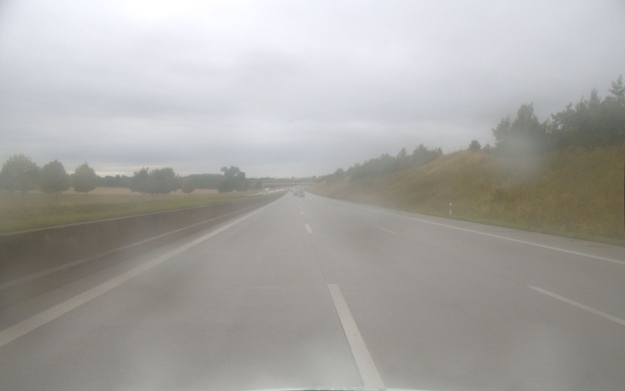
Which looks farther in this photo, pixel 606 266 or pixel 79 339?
pixel 606 266

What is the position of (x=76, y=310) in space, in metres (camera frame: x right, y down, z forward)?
(-3.19, 1.49, 6.95)

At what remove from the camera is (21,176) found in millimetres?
70340

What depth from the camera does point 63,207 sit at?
14958 millimetres

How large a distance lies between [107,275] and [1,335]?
3.99 metres

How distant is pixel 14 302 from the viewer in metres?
7.04

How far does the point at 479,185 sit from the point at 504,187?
26.1 ft

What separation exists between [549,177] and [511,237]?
72.6 feet

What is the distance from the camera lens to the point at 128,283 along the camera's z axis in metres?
8.98

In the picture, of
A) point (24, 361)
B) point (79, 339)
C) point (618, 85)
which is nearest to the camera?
point (24, 361)

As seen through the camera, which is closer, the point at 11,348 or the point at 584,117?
the point at 11,348

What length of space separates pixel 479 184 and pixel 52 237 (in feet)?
167

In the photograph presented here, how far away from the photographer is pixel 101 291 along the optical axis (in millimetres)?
8192

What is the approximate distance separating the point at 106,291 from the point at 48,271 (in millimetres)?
909

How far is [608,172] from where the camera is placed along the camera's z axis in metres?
32.2

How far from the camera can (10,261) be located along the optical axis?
7089 mm

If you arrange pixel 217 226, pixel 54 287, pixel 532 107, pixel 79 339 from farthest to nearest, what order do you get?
pixel 532 107 → pixel 217 226 → pixel 54 287 → pixel 79 339

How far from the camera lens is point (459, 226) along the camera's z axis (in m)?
25.5

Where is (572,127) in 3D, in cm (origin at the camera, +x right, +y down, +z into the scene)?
(2446, -592, 5052)

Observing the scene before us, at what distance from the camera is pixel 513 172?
1967 inches

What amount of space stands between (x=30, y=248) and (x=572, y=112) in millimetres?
52503

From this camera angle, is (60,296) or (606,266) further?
(606,266)

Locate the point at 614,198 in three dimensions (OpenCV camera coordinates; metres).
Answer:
(15.22, 0.29, 26.95)
